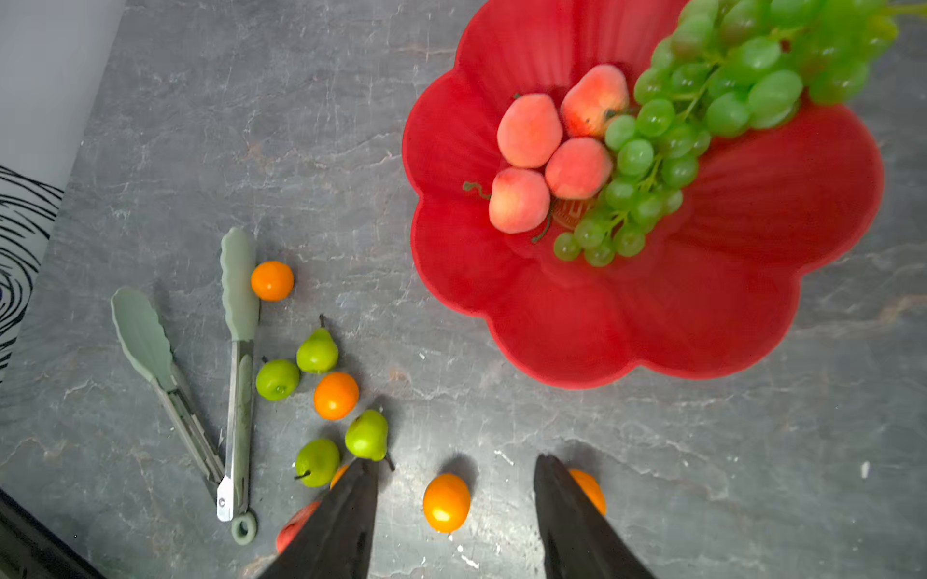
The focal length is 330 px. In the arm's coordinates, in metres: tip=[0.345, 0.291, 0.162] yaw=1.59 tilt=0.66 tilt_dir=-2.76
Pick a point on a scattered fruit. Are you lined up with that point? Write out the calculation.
Scattered fruit: at (445, 501)
Spot straight below the gripper: (511, 394)
Offset right in the picture ≈ -0.041 m
Offset up in the picture ≈ -0.063 m
Picture right, in the arm's axes = (cos(yaw), sin(yaw)) = (cos(1.59), sin(1.59)) = (-0.019, 1.000)
Picture up, in the arm's axes = (-sin(yaw), cos(yaw)) = (-1.000, -0.019)
Move = offset right × picture right + offset up × picture up = -0.041 × (-0.019, 1.000) + (-0.063) × (-1.000, -0.019) = (0.064, -0.040) m
Target = tip + move = (0.345, 0.291) + (0.064, -0.040) = (0.409, 0.251) m
Distance to move = √(0.064² + (-0.040)²) = 0.075 m
Lined up (within 0.02 m)? 0.075 ≥ 0.02, so no
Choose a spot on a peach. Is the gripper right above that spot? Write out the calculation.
Peach: at (529, 135)
Spot straight below the gripper: (511, 394)
Offset right in the picture ≈ 0.020 m
Offset up in the picture ≈ 0.157 m
Picture right, in the arm's axes = (cos(yaw), sin(yaw)) = (cos(1.59), sin(1.59)) = (-0.019, 1.000)
Picture up, in the arm's axes = (-sin(yaw), cos(yaw)) = (-1.000, -0.019)
Move = offset right × picture right + offset up × picture up = 0.020 × (-0.019, 1.000) + 0.157 × (-1.000, -0.019) = (-0.157, 0.017) m
Target = tip + move = (0.345, 0.291) + (-0.157, 0.017) = (0.188, 0.308) m
Distance to move = √((-0.157)² + 0.017²) = 0.158 m
Lined up (within 0.02 m)? 0.158 ≥ 0.02, so no
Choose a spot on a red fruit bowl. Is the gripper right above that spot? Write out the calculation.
Red fruit bowl: at (687, 310)
Spot straight below the gripper: (511, 394)
Offset right in the picture ≈ 0.109 m
Offset up in the picture ≈ 0.054 m
Picture right, in the arm's axes = (cos(yaw), sin(yaw)) = (cos(1.59), sin(1.59)) = (-0.019, 1.000)
Picture up, in the arm's axes = (-sin(yaw), cos(yaw)) = (-1.000, -0.019)
Move = offset right × picture right + offset up × picture up = 0.109 × (-0.019, 1.000) + 0.054 × (-1.000, -0.019) = (-0.056, 0.108) m
Target = tip + move = (0.345, 0.291) + (-0.056, 0.108) = (0.289, 0.399) m
Distance to move = √((-0.056)² + 0.108²) = 0.122 m
Lined up (within 0.02 m)? 0.122 ≥ 0.02, so no
